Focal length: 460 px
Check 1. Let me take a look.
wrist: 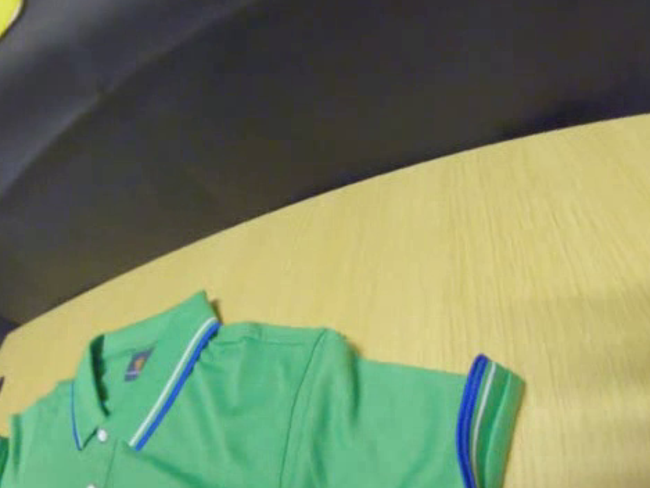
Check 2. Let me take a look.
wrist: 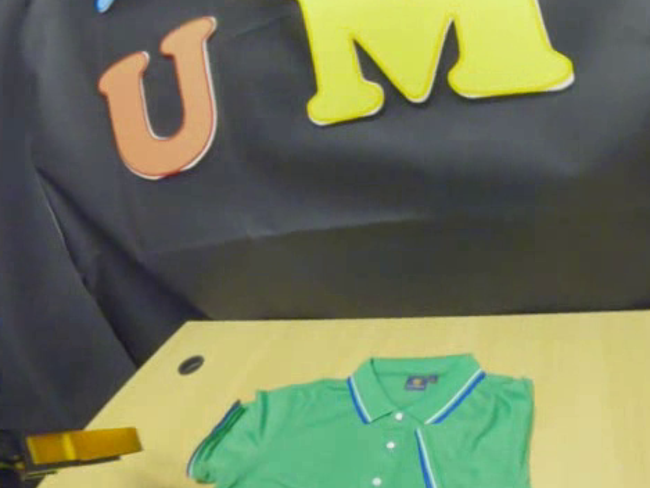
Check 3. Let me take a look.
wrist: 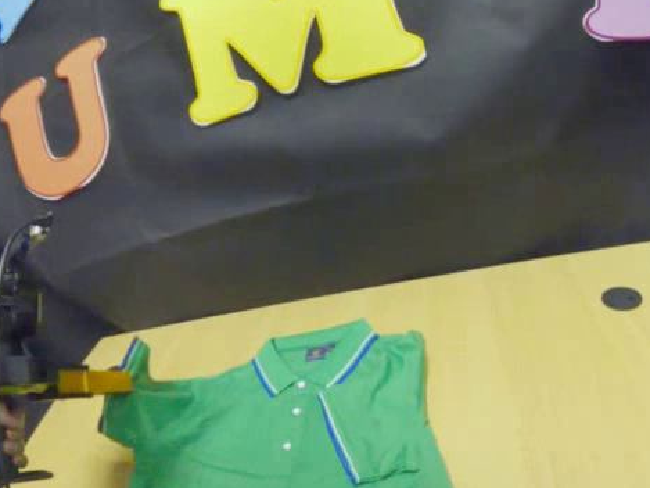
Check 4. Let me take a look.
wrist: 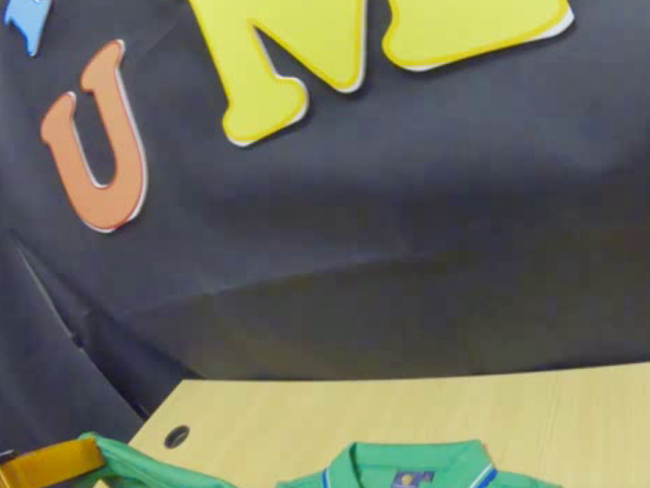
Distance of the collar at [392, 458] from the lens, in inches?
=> roughly 15.2in
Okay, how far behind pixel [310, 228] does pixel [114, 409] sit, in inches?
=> roughly 15.5in
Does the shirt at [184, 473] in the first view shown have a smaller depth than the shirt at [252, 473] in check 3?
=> yes
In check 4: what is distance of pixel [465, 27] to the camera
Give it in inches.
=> roughly 11.3in
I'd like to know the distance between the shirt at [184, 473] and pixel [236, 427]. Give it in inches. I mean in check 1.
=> roughly 1.7in
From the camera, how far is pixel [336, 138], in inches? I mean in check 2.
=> roughly 23.7in
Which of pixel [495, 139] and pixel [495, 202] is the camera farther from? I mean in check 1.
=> pixel [495, 139]
